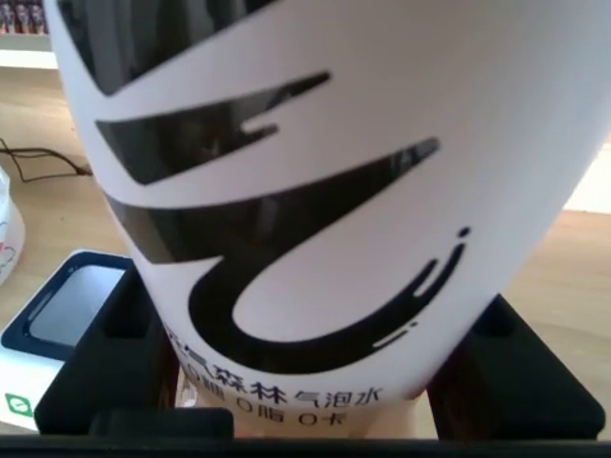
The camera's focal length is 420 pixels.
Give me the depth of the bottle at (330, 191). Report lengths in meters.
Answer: 0.048 m
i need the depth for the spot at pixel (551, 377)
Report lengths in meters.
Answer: 0.077 m
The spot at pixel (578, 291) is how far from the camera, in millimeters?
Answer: 425 mm
